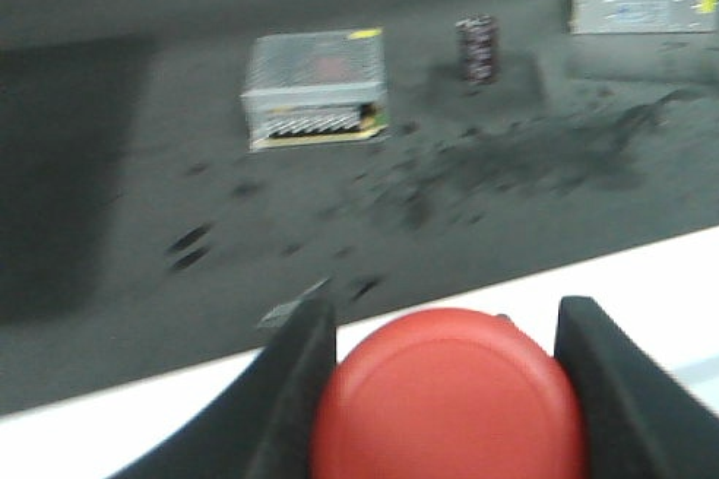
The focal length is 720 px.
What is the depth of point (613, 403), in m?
0.087
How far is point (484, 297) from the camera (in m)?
0.353
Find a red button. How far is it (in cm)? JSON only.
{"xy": [449, 431], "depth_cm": 9.4}
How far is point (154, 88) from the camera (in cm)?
61.9
